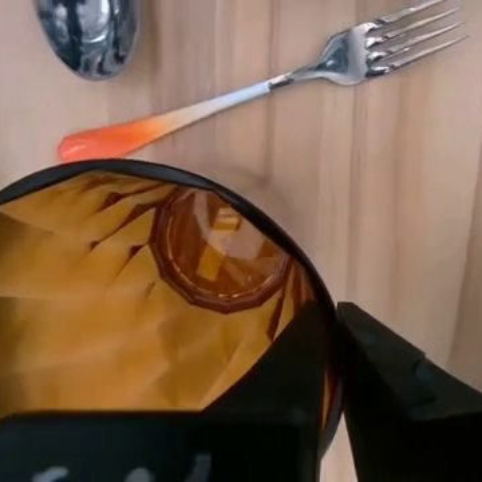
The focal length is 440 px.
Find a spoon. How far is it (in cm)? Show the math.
Location: (90, 28)
Edge pixels: (48, 40), (135, 40)
Span in the image = 135 - 48 = 87 px
True span: about 3.0 cm
Depth = focal length * true span / span in the image = 440 * 3.0 / 87 = 15.2 cm
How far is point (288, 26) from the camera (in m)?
0.178
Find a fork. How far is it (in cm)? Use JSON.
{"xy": [370, 48], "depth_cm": 18.0}
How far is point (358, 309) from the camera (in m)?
0.101
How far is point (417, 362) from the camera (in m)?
0.073
